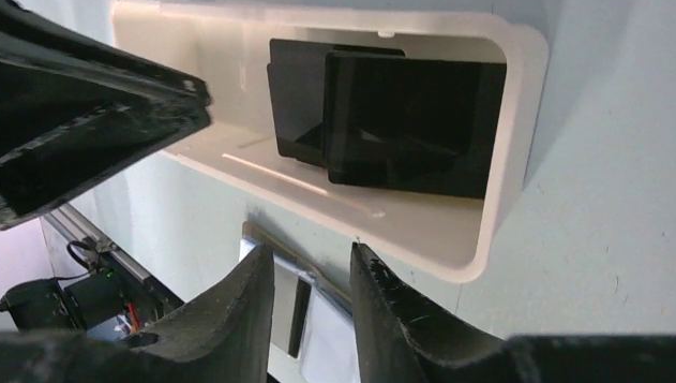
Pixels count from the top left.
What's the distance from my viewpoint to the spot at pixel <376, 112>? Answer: It's about 0.213 m away.
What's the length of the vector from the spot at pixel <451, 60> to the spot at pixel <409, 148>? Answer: Looks like 0.042 m.
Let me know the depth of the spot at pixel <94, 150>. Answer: That's 0.169 m.
